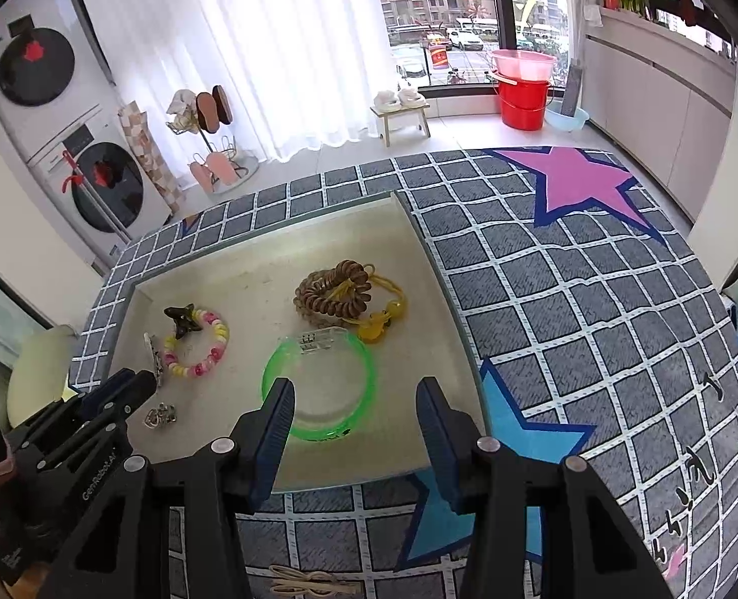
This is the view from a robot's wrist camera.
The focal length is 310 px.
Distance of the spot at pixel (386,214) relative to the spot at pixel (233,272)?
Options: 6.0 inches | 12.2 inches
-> 6.0 inches
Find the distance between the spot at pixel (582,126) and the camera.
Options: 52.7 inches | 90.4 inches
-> 52.7 inches
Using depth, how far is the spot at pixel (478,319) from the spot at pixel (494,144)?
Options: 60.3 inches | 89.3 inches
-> 60.3 inches
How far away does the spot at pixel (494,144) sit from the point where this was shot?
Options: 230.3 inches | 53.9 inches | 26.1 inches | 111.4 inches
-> 53.9 inches
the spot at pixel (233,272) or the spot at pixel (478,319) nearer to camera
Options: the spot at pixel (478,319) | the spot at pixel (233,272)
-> the spot at pixel (478,319)
